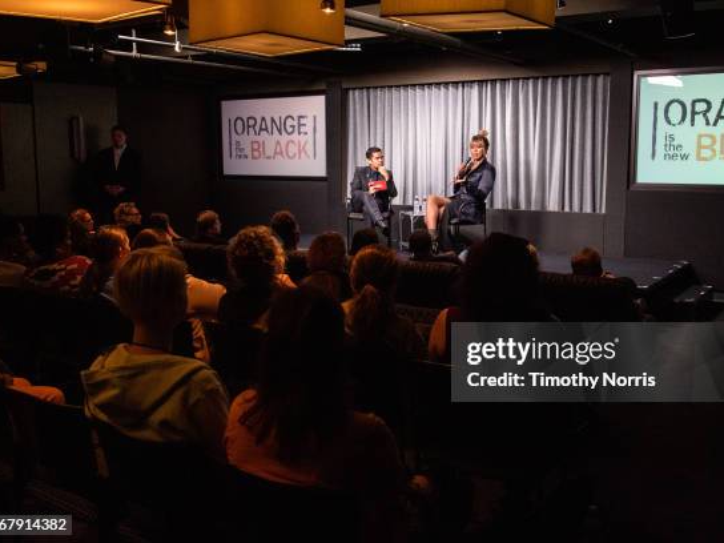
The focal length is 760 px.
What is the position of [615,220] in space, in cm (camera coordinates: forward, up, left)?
(843, 57, -283)

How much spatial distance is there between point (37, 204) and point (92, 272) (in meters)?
7.24

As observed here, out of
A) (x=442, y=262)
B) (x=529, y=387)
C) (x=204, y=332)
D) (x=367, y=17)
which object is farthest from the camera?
(x=367, y=17)

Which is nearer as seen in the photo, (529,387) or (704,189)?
(529,387)

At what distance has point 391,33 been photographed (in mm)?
7195

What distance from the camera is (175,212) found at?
12.1 meters

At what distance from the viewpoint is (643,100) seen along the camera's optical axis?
8.06 meters

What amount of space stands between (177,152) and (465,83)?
15.9 feet

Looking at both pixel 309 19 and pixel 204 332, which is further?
pixel 309 19

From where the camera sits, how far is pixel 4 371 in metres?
3.11

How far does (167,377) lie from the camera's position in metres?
1.88

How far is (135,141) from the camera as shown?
11.6m

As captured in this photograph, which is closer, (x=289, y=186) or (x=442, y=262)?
(x=442, y=262)

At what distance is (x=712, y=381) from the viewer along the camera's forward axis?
481 cm

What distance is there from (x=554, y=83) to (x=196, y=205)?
6.16 metres

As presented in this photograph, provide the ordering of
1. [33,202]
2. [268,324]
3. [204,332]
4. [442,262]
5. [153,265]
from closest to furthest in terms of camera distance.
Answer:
[268,324], [153,265], [204,332], [442,262], [33,202]

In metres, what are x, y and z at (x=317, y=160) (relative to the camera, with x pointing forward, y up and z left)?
(11.08, 1.62, 0.65)

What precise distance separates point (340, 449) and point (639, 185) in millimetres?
7443

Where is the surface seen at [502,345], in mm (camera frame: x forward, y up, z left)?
(2557, -250, -475)

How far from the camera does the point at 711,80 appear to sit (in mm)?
7564

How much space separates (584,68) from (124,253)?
629 cm

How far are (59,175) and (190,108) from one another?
2504 mm

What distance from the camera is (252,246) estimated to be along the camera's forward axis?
10.4ft
